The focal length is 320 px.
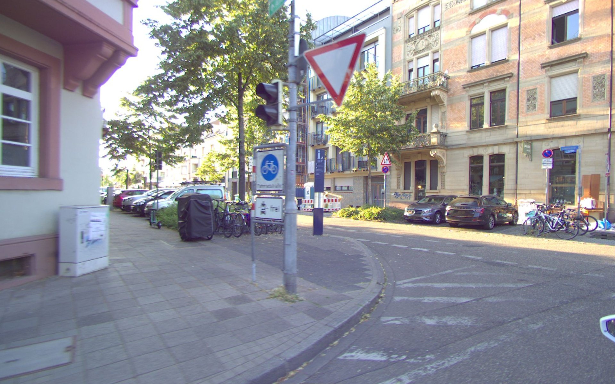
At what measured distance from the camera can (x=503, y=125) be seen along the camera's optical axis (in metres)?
18.7

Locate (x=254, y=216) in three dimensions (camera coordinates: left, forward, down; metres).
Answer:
(0.84, 4.76, 0.32)

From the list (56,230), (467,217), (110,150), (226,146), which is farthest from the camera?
(110,150)

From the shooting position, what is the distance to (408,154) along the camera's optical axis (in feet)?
78.2

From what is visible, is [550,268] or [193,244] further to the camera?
[193,244]

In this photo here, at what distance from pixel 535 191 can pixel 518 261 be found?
43.0 feet

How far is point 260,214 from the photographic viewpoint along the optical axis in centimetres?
467

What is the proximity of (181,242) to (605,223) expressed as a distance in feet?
58.4

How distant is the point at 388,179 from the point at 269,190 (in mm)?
21716

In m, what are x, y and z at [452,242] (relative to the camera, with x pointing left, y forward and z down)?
(-4.36, 9.64, 1.42)

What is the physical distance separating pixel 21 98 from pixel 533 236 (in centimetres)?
1454

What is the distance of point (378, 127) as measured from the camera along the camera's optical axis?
63.5 ft

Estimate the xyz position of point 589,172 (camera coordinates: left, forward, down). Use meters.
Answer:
(-13.87, 15.63, -1.05)

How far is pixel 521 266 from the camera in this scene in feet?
21.7

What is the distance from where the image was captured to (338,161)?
99.9ft

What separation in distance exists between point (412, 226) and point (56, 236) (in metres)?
13.2

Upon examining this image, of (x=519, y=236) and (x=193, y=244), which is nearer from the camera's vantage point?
(x=193, y=244)

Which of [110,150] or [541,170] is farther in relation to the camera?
[110,150]

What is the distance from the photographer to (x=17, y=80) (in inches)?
197

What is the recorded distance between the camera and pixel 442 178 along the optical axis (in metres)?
21.7

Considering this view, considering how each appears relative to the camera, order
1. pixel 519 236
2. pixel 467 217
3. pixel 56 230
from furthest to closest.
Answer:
1. pixel 467 217
2. pixel 519 236
3. pixel 56 230

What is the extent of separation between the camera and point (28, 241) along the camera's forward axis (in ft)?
14.9

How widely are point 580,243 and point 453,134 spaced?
1216 centimetres
